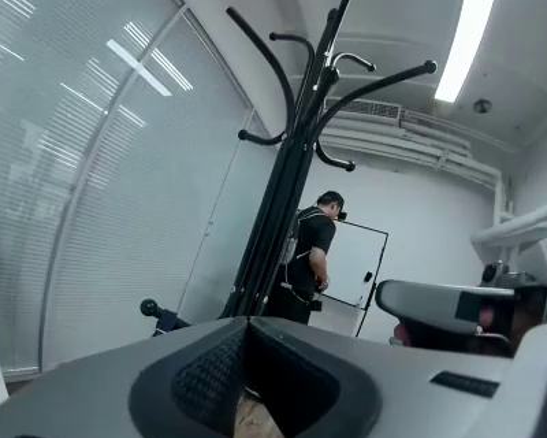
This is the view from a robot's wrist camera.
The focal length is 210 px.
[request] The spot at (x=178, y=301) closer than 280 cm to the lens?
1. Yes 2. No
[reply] 1.
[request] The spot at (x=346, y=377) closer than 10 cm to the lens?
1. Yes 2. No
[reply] 1.
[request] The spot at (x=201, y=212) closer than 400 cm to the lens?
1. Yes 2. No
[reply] 1.
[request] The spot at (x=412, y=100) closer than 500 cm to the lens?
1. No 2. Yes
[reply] 2.
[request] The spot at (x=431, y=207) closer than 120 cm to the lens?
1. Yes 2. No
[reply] 2.
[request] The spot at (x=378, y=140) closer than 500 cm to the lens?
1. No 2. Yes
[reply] 2.
